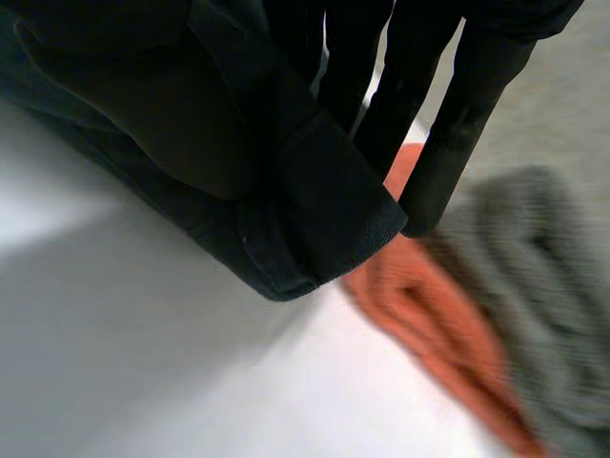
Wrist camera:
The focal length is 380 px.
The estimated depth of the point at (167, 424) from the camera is 13 cm.
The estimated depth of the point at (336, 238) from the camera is 10 cm.
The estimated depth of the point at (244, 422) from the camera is 14 cm.
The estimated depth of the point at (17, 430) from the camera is 10 cm.
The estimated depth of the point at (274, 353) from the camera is 17 cm.
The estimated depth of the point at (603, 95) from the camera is 50 cm.
